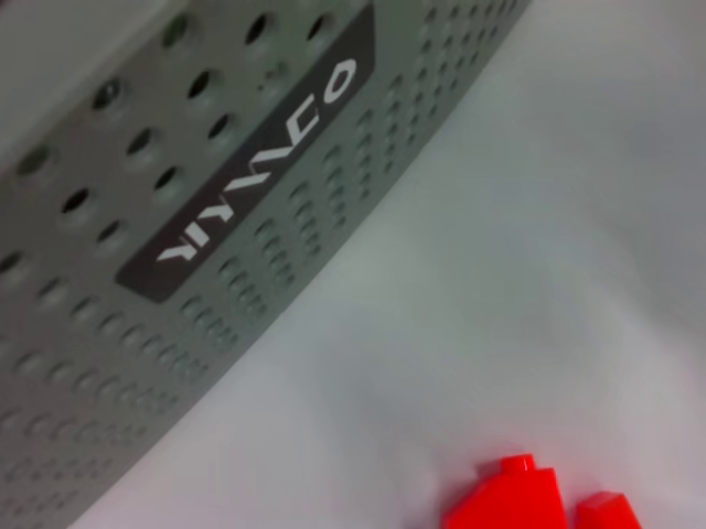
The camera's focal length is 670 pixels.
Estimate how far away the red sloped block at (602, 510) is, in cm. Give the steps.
Actual span ≈ 1.5 cm
Edge pixels: (577, 510), (631, 510)
Span in pixels = 631 − 577 = 54 px
Distance = focal length × actual span / span in pixels = 670 × 1.5 / 54 = 18.6 cm
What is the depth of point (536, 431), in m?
0.20
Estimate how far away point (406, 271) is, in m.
0.21
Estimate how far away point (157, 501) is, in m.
0.19
